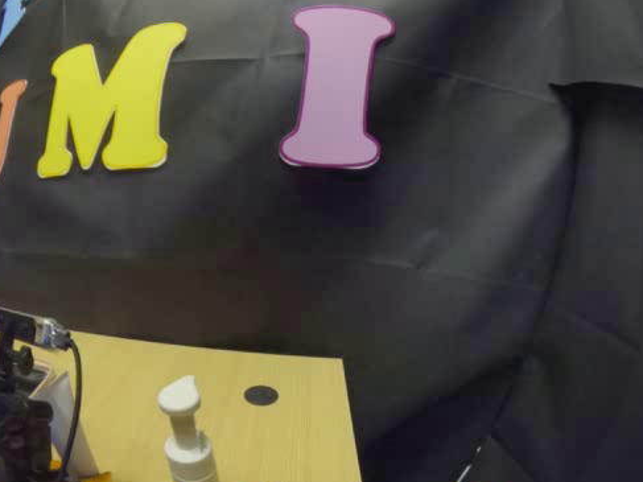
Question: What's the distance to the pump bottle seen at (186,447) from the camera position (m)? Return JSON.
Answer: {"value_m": 0.34}

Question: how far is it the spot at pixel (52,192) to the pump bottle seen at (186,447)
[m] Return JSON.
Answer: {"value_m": 0.69}

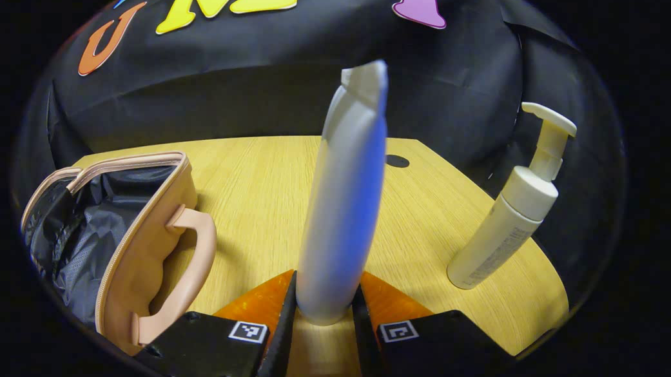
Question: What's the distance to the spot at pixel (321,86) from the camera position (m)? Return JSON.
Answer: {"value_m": 0.36}

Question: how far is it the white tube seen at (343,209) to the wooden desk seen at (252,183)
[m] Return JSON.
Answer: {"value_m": 0.22}

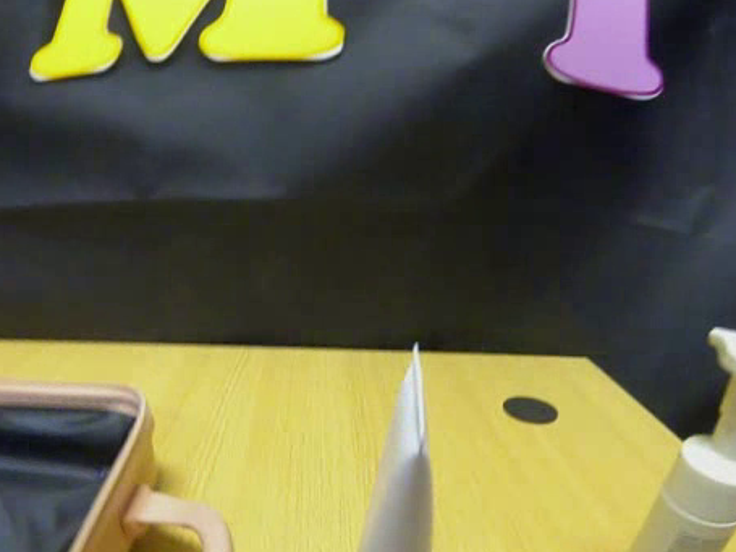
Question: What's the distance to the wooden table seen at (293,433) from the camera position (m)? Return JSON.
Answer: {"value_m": 0.37}

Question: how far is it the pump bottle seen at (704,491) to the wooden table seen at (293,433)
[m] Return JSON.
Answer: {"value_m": 0.29}

